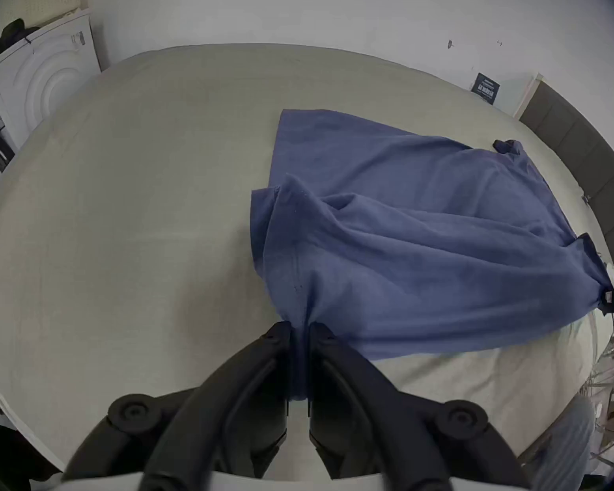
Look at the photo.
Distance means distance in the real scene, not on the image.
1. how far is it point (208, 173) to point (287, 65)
16.9 in.
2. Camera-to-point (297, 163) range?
8.5 in.
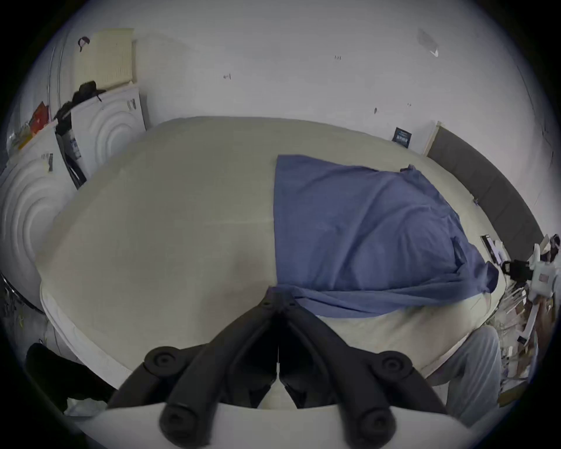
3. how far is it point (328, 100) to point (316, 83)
5.3 in.
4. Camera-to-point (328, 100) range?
32.4 in.
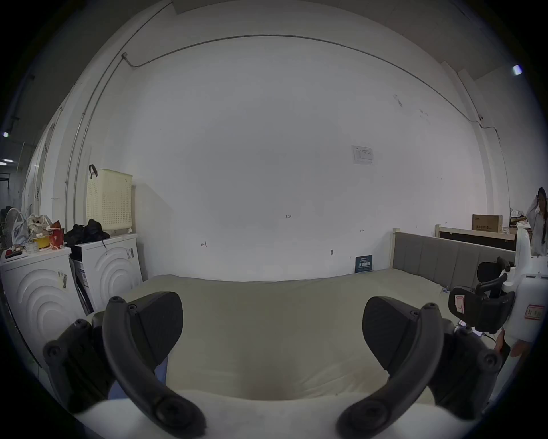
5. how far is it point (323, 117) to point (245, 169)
31.5 in.
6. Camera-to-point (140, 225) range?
43.8 in.
